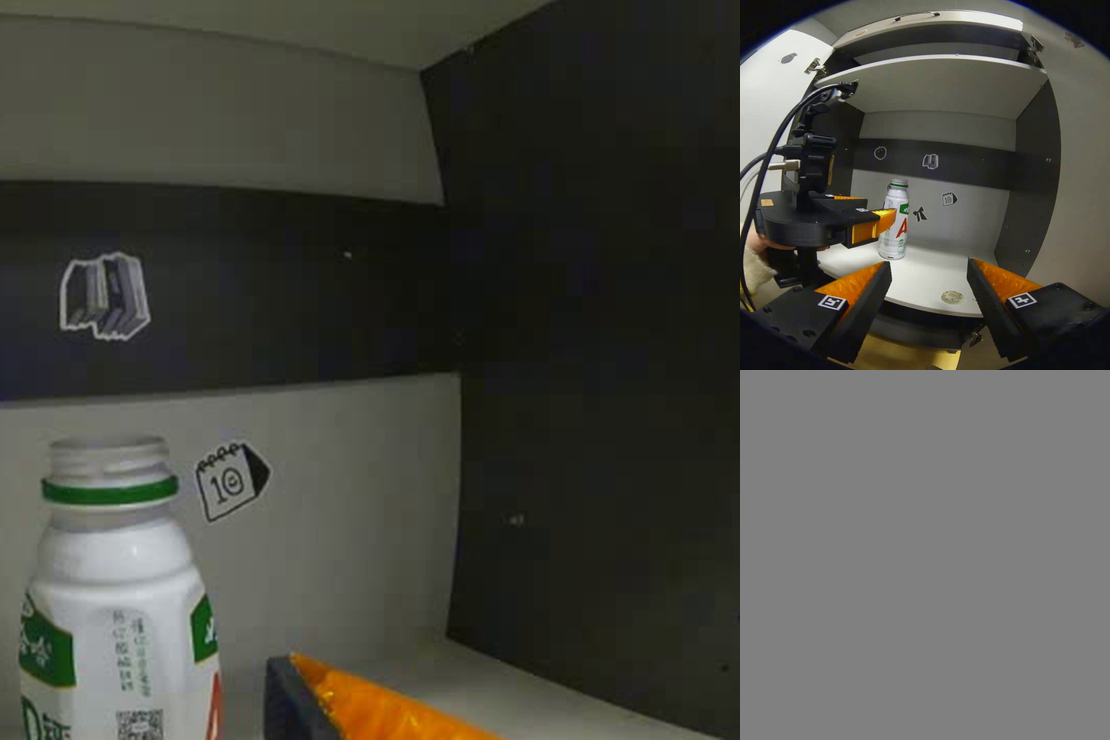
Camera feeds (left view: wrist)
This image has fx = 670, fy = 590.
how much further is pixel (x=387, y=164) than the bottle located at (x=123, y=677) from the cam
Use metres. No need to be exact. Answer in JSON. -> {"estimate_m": 0.24}
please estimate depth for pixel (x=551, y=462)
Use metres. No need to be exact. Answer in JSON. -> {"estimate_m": 0.37}
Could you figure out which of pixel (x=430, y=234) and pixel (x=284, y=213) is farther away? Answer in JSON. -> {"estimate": "pixel (x=430, y=234)"}
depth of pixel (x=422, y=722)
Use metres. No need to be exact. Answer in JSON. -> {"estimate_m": 0.12}
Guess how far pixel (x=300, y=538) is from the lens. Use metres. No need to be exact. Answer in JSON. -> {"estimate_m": 0.36}
